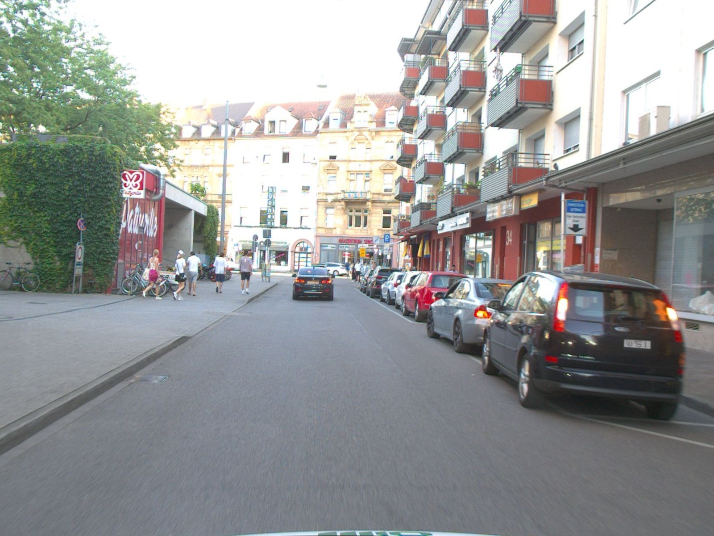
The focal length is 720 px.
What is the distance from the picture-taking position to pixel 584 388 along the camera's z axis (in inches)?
312

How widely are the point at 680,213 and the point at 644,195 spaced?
1.87m

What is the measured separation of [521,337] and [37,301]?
1734 centimetres

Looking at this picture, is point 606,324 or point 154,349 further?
point 154,349

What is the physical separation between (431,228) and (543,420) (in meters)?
39.4

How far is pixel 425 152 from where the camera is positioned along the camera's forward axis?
2028 inches

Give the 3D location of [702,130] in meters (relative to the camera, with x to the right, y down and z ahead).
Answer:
(6.16, -2.33, 13.02)

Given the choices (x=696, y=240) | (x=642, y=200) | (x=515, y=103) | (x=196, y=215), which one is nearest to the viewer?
(x=696, y=240)

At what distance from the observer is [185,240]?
44488 millimetres

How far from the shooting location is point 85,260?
2603 cm

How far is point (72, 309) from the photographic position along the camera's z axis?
19.6 metres

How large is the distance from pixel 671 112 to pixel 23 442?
49.0 feet

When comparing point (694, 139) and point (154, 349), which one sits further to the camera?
point (694, 139)

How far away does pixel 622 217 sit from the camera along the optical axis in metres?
20.5

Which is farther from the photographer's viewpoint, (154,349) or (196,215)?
(196,215)

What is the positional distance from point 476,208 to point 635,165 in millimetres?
14362

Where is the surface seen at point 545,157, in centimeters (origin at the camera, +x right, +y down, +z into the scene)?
(644, -359, 2486)

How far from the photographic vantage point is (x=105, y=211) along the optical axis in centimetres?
2605

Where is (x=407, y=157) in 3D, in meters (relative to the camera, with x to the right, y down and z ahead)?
(3.97, -8.36, 57.21)

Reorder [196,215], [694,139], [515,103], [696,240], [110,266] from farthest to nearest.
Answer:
1. [196,215]
2. [110,266]
3. [515,103]
4. [696,240]
5. [694,139]

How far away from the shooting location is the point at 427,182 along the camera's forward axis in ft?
155

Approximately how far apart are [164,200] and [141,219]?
4647 millimetres

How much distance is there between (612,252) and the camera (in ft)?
67.2
